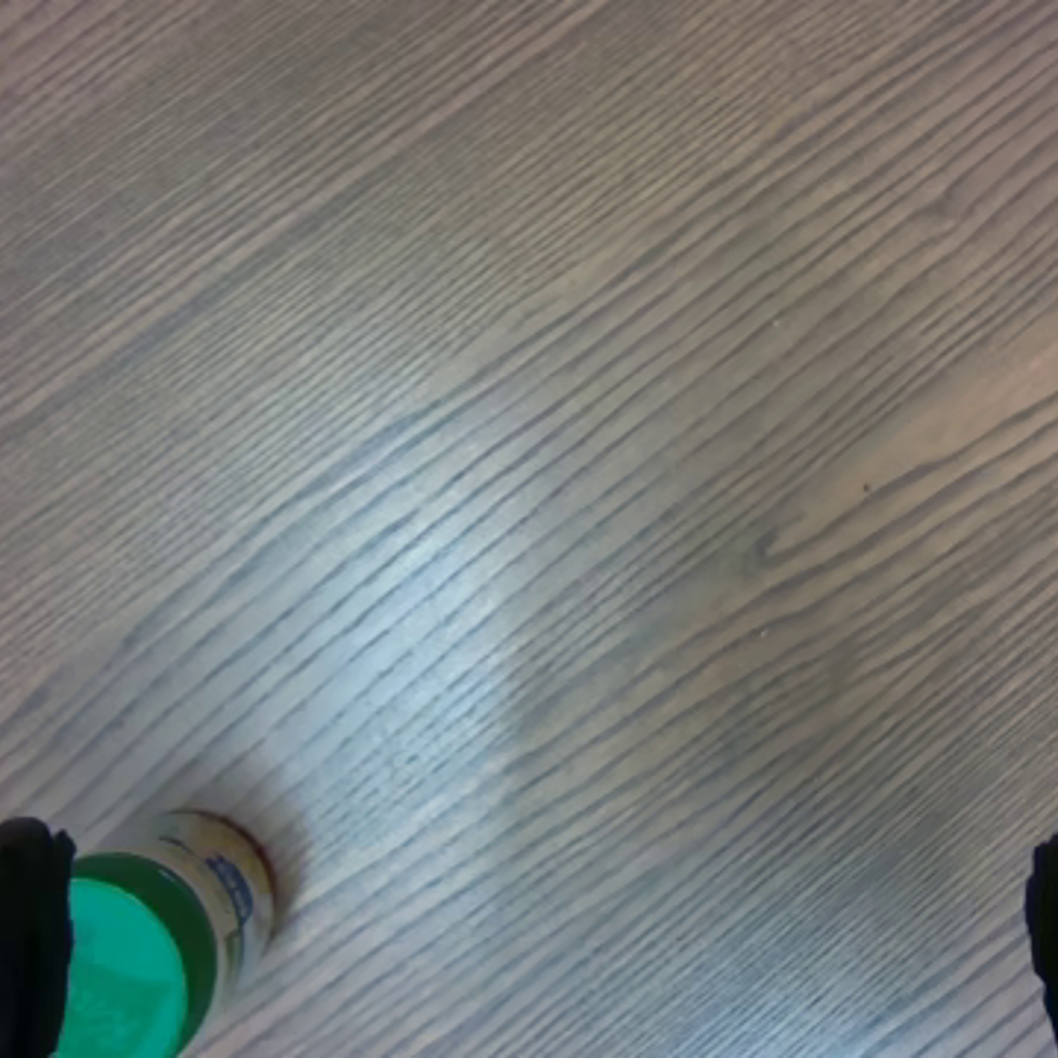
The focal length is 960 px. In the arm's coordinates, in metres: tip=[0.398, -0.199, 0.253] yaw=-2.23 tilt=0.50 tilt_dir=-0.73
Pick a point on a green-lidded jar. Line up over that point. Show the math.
Green-lidded jar: at (174, 891)
Where the gripper would land: (549, 672)
Offset right in the picture: about -0.109 m
Offset up in the picture: about -0.058 m
Picture right, in the arm's axes = (cos(yaw), sin(yaw)) = (cos(-2.23), sin(-2.23)) = (-0.612, -0.790)
Picture up, in the arm's axes = (-sin(yaw), cos(yaw)) = (0.790, -0.612)
Move = offset right * picture right + offset up * picture up = -0.109 * (-0.612, -0.790) + (-0.058) * (0.790, -0.612) = (0.021, 0.122) m
Target = tip + move = (0.398, -0.199) + (0.021, 0.122) = (0.419, -0.077) m
Length of the move = sqrt(0.021^2 + 0.122^2) = 0.124 m
Lined up before moving (within 0.02 m)? 0.124 >= 0.02, so no
